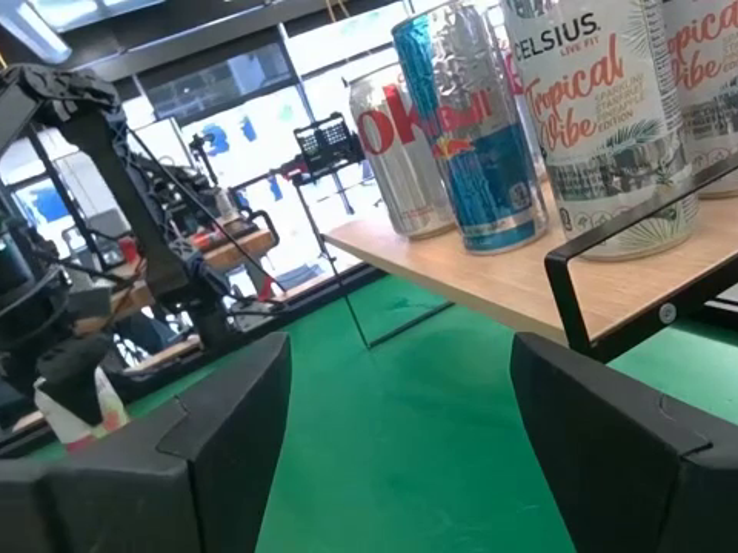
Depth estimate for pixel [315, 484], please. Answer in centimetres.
Looks like 40.2 centimeters.

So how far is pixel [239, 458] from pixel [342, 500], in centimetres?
Roughly 33.2 centimeters in a straight line.

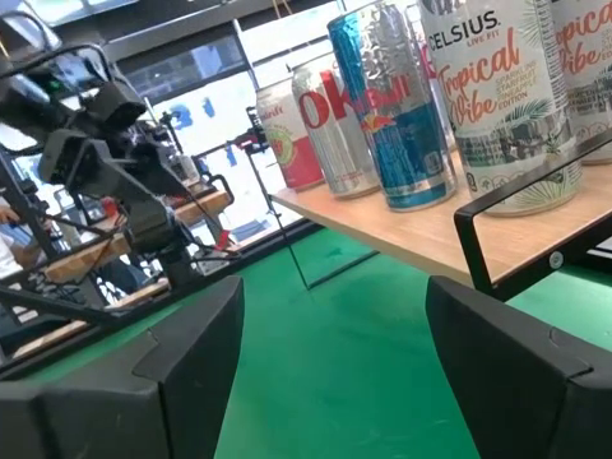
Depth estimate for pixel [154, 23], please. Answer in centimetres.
Looks like 290.6 centimeters.

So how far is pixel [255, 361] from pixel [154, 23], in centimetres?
Roughly 307.8 centimeters in a straight line.

